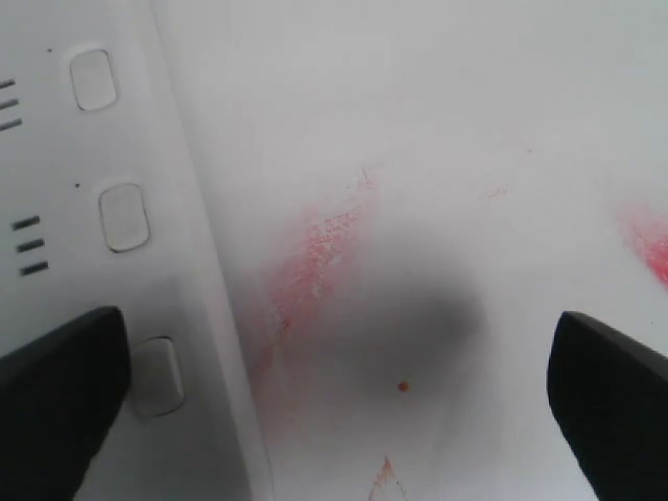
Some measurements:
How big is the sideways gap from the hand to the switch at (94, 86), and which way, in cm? 6.6 to the left
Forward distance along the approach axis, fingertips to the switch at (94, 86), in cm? 4.6
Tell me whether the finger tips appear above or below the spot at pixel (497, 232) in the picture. below
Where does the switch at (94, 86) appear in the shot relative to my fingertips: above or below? above
